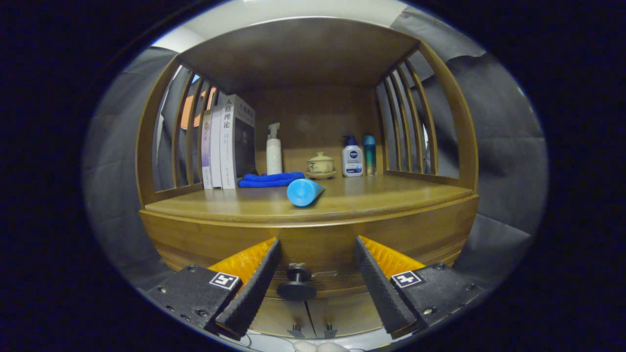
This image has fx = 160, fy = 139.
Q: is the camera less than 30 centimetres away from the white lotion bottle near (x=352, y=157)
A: no
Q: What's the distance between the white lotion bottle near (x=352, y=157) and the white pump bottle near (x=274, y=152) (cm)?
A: 23.7 centimetres
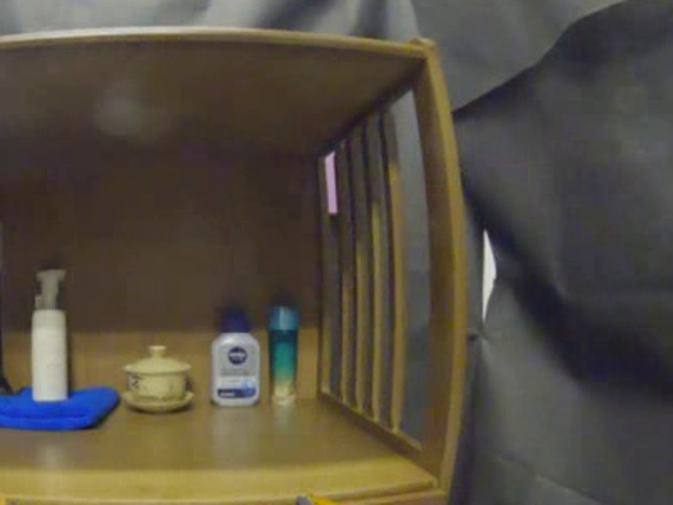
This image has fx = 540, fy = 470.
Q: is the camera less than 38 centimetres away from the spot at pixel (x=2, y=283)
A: no
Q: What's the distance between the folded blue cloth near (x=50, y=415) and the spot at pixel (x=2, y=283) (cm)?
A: 23.5 centimetres
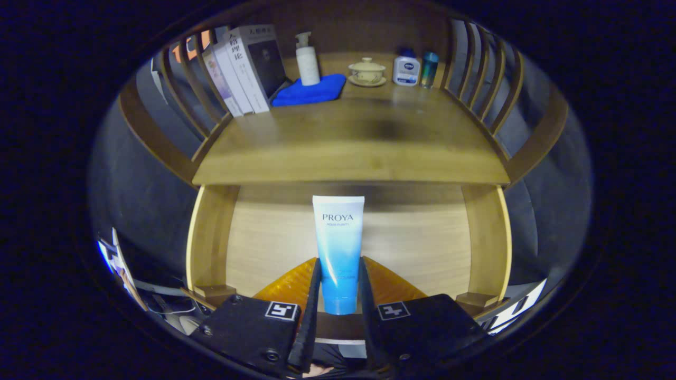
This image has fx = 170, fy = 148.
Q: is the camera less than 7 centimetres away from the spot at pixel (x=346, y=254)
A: no
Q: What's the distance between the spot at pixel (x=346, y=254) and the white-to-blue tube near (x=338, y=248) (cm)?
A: 0.8 centimetres
